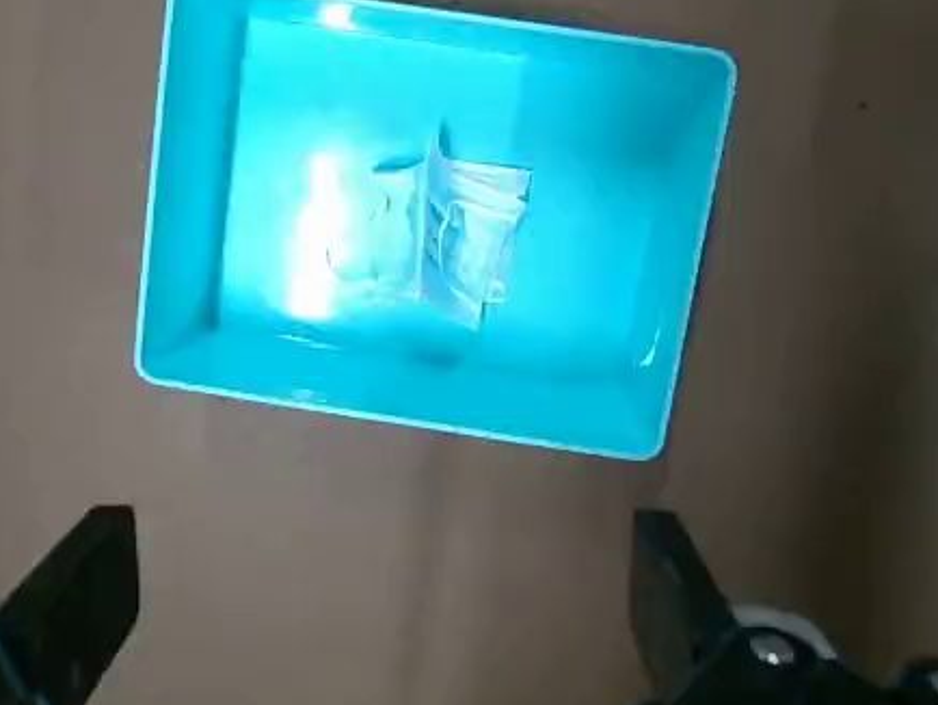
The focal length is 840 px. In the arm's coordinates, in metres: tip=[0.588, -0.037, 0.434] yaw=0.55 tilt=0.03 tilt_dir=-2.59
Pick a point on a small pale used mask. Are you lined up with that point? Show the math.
Small pale used mask: pixel (439, 228)
Where the gripper would land: (454, 244)
Gap right in the image ≈ -0.009 m
Gap up in the image ≈ 0.012 m
Image right, in the arm's axes = (cos(yaw), sin(yaw)) = (cos(0.55), sin(0.55)) = (0.853, 0.523)
Image up, in the arm's axes = (-sin(yaw), cos(yaw)) = (-0.523, 0.853)
Move = gap right · image right + gap up · image up = -0.009 · (0.853, 0.523) + 0.012 · (-0.523, 0.853) = (-0.014, 0.006) m
Target = tip + move = (0.588, -0.037) + (-0.014, 0.006) = (0.574, -0.031) m
Length of the move = √((-0.014)² + 0.006²) = 0.015 m
Lined up (within 0.02 m)? 0.015 < 0.02, so yes
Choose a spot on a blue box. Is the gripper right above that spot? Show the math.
Blue box: pixel (411, 401)
Where the gripper would land: (454, 244)
Gap right in the image ≈ -0.024 m
Gap up in the image ≈ -0.091 m
Image right, in the arm's axes = (cos(yaw), sin(yaw)) = (cos(0.55), sin(0.55)) = (0.853, 0.523)
Image up, in the arm's axes = (-sin(yaw), cos(yaw)) = (-0.523, 0.853)
Move = gap right · image right + gap up · image up = -0.024 · (0.853, 0.523) + (-0.091) · (-0.523, 0.853) = (0.027, -0.090) m
Target = tip + move = (0.588, -0.037) + (0.027, -0.090) = (0.615, -0.127) m
Length of the move = √(0.027² + (-0.090)²) = 0.094 m
Lined up (within 0.02 m)? 0.094 ≥ 0.02, so no
